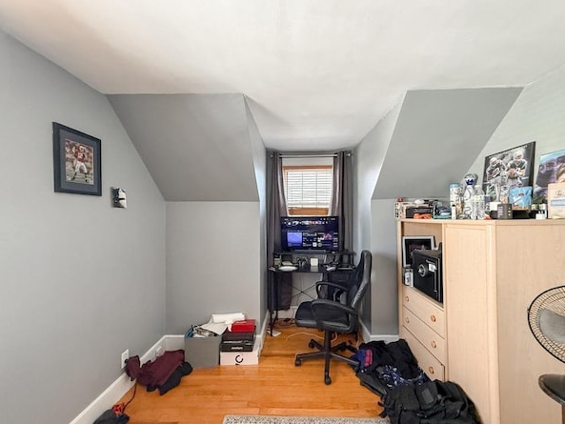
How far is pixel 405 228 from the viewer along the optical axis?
263 centimetres

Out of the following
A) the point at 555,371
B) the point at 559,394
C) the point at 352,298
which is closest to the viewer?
the point at 559,394

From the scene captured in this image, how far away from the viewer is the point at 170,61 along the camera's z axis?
5.04 feet

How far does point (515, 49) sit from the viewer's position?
57.6 inches

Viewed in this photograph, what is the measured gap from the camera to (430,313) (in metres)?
2.05

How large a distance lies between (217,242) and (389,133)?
198 centimetres

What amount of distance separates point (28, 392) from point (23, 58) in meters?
1.75

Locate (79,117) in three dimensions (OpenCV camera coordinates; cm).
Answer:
(-134, -62, 170)

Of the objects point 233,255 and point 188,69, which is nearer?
point 188,69

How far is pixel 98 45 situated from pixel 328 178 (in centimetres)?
281

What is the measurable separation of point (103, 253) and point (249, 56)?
5.55ft

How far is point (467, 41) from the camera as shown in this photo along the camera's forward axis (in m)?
1.38

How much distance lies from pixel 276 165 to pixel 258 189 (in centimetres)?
93

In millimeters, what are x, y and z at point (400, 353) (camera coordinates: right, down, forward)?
(1068, 1289, 2295)

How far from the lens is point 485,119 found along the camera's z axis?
2.12 metres

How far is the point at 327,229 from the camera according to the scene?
3341 millimetres

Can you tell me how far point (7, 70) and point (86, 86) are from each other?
0.52 metres

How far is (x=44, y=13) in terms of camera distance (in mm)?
1156

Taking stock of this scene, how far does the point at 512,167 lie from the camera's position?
201 centimetres

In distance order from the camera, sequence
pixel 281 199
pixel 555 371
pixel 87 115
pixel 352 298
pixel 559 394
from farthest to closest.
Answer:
pixel 281 199 > pixel 352 298 > pixel 87 115 > pixel 555 371 > pixel 559 394

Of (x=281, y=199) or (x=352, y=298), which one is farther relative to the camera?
(x=281, y=199)

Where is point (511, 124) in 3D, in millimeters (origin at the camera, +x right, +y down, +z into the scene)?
(1795, -685, 2046)

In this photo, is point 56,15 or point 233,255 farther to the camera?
point 233,255
